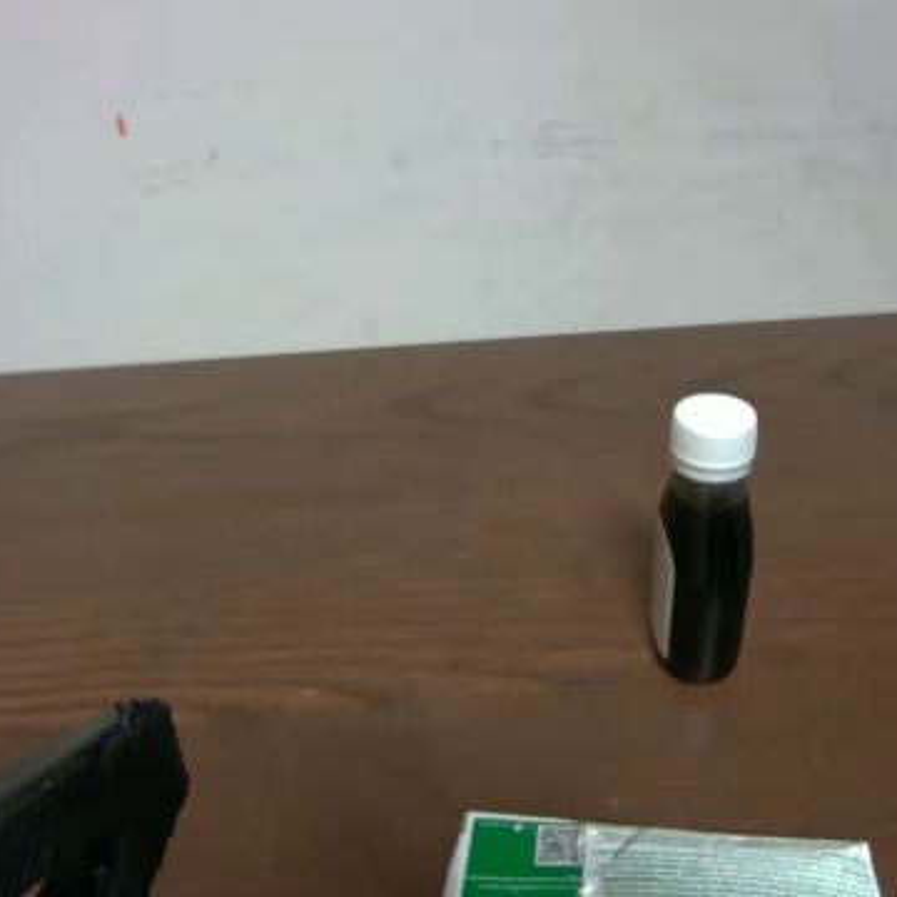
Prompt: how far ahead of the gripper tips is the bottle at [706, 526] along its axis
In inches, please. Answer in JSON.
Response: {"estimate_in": 6.9}

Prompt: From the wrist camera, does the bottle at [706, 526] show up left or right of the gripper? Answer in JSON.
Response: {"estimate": "right"}

